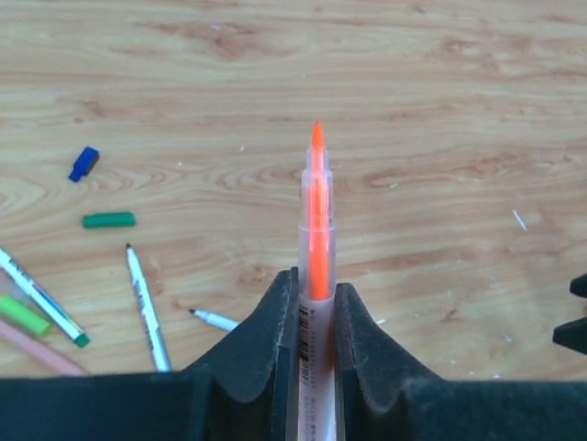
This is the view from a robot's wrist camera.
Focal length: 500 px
pixel 381,209 distance to camera (mm): 517
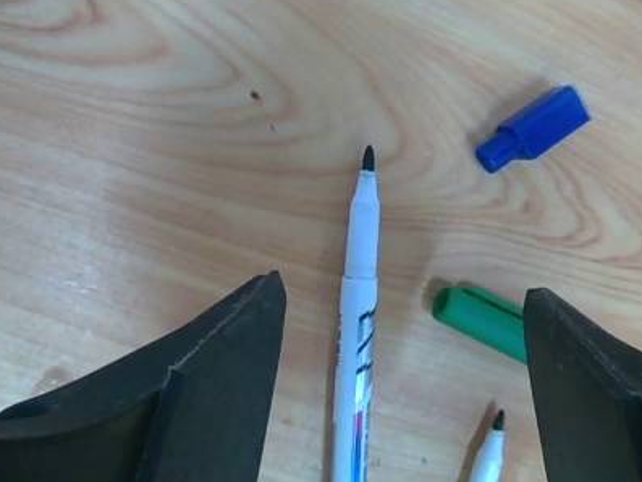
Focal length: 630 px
pixel 621,372 distance to camera (mm): 87
